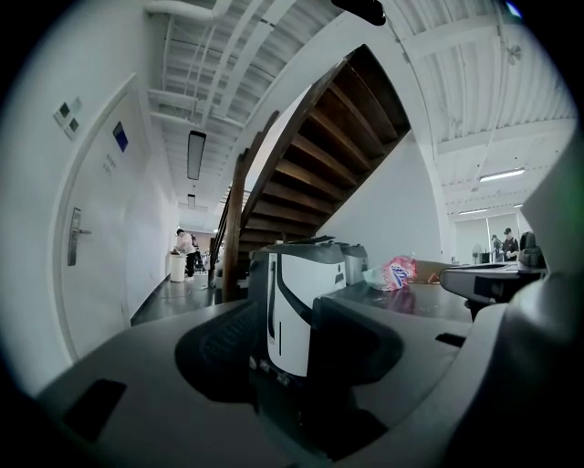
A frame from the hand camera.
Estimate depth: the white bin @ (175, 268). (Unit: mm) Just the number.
3628
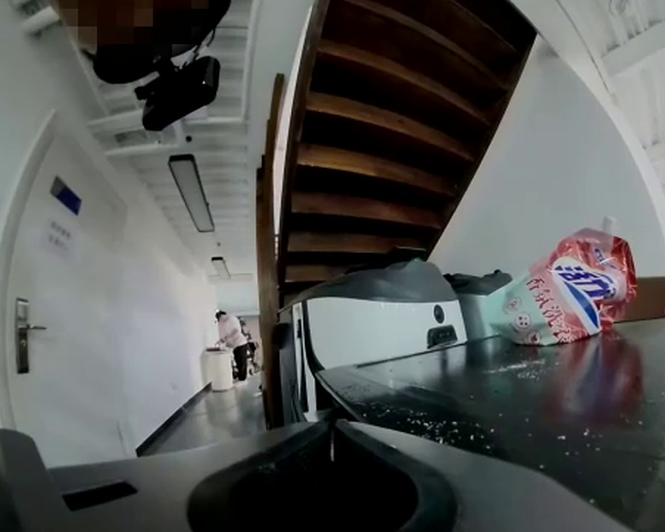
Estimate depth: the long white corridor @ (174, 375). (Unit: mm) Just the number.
2421
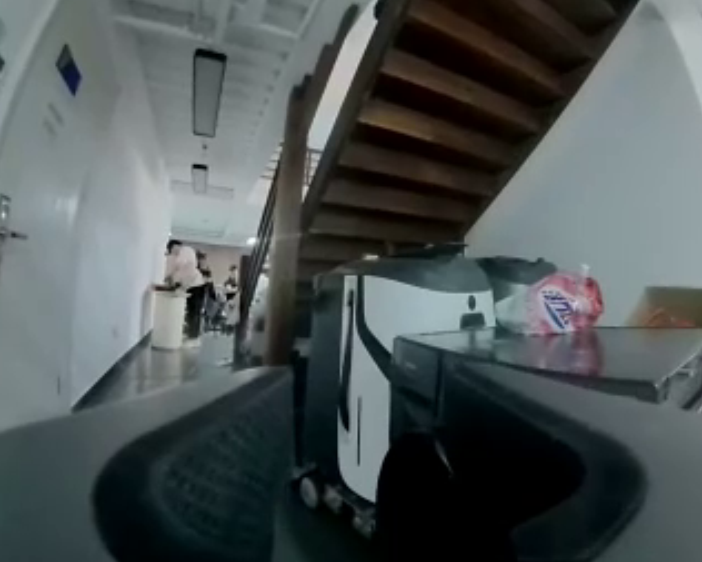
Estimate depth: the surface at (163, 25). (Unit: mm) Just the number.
1532
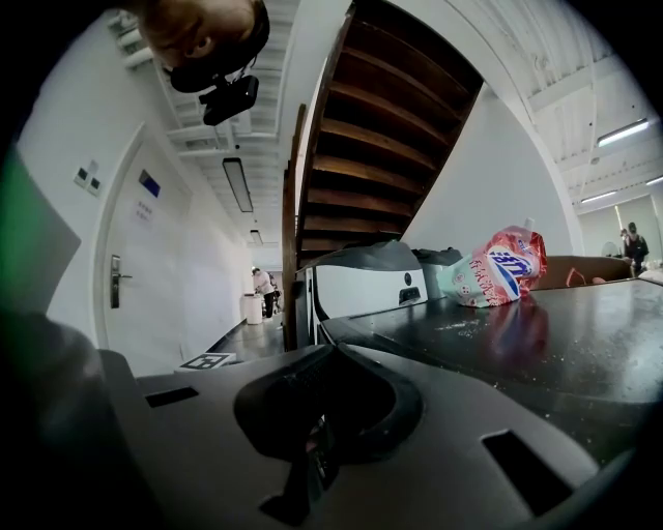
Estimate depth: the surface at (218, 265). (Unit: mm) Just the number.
2667
